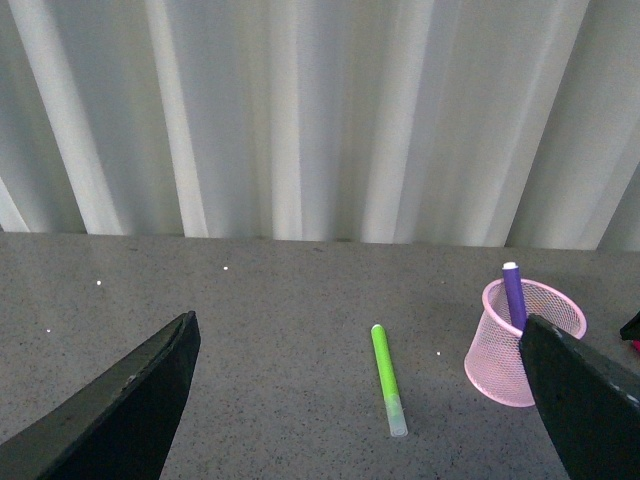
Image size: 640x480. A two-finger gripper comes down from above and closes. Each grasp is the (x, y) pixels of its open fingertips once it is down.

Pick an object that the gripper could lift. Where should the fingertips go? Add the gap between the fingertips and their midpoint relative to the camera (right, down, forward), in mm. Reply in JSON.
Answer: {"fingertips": [[466, 307], [537, 300]], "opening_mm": 78, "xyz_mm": [178, 56, 388]}

